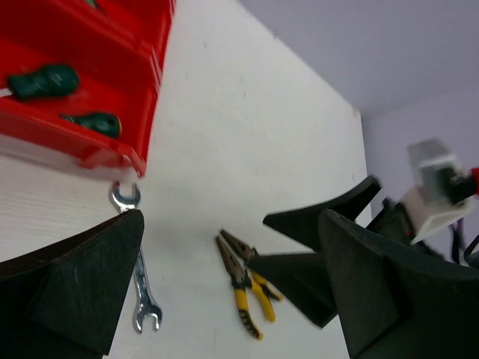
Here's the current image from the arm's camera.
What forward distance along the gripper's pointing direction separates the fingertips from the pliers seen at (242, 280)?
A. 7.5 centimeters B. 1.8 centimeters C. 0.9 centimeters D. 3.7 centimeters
A

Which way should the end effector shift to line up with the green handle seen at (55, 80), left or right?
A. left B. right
A

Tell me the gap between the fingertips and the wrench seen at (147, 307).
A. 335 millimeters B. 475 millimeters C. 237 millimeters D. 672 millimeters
C

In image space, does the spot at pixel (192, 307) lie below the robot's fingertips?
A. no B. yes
B

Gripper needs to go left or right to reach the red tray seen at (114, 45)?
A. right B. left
B

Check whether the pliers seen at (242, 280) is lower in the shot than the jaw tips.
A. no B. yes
B

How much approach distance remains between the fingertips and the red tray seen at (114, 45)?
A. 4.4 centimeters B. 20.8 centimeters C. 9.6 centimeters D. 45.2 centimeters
B

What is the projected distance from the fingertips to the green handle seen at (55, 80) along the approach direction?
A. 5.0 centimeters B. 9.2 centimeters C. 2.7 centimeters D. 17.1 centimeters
D

